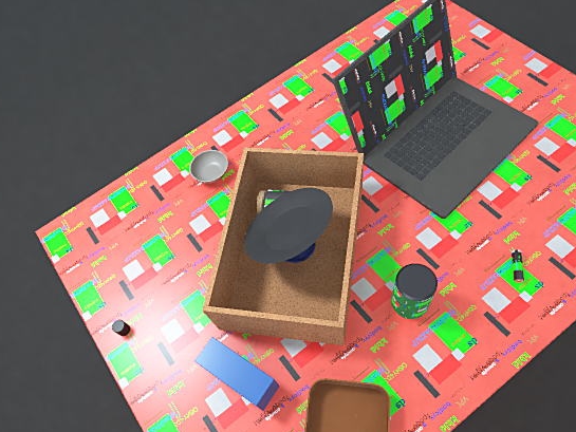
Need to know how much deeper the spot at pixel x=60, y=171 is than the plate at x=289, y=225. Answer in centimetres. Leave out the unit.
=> 126
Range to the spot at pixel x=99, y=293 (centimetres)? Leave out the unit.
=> 100
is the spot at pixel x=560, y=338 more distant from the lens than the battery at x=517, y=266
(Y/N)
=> Y
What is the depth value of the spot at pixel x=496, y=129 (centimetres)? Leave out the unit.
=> 108
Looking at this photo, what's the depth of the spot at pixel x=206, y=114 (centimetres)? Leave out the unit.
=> 224
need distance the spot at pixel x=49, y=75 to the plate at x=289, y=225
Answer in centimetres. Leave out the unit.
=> 224
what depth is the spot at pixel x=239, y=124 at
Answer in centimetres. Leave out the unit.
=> 121
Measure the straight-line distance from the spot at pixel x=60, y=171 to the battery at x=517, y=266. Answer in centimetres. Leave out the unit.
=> 203
